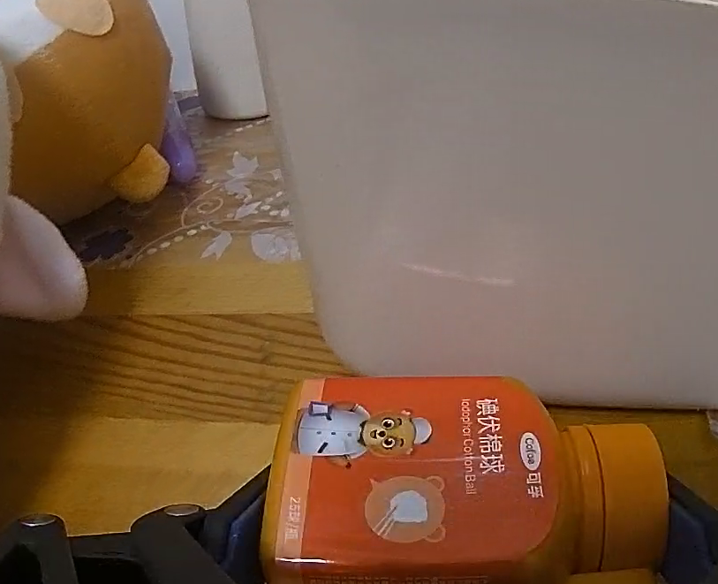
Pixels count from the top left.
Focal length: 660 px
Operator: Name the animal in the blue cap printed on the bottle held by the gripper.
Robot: The cap is white, and it's a cartoon bear.
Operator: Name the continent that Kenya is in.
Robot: Africa
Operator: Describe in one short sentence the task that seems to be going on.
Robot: A gripper seems to be picking up or moving a bottle near a plastic container.
Operator: What is the depth value of the beige plastic tub at (691, 199)? Report lengths in cm.
Robot: 11.8 cm
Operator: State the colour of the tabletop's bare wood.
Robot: Yellowish brown
